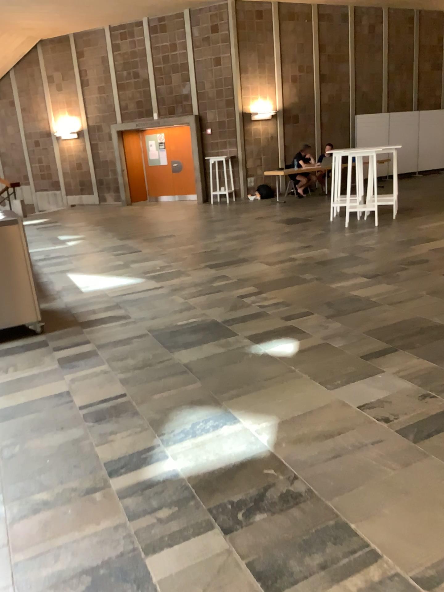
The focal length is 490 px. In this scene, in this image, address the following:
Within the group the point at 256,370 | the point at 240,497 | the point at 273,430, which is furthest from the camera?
the point at 256,370

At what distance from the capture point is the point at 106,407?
2.96 m

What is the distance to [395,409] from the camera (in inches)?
104

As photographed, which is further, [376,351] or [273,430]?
[376,351]

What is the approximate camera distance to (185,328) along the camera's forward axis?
4141 millimetres

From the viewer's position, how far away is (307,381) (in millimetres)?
3074

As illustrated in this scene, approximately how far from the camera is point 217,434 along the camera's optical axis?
8.48ft

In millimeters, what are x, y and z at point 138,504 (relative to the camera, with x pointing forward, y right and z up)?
(2123, -355, -926)

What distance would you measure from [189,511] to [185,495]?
104 mm

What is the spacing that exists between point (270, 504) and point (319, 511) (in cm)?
20

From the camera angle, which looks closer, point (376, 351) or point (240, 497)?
point (240, 497)

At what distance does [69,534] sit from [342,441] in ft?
4.30

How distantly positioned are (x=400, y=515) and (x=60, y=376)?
2.38m

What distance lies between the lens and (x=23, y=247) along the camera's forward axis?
4.13 meters

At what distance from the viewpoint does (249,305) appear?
15.0ft

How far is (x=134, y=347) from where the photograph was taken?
385 centimetres

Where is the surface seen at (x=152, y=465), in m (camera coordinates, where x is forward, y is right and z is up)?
(2.38, -0.33, -0.85)

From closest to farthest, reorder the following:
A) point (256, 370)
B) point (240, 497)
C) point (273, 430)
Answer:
point (240, 497)
point (273, 430)
point (256, 370)

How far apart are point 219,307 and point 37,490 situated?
8.38ft

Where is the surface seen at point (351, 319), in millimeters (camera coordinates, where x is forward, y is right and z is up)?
(4008, 1063, -241)

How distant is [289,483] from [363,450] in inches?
16.6

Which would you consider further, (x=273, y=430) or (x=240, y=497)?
(x=273, y=430)

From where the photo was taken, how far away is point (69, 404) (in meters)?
3.04
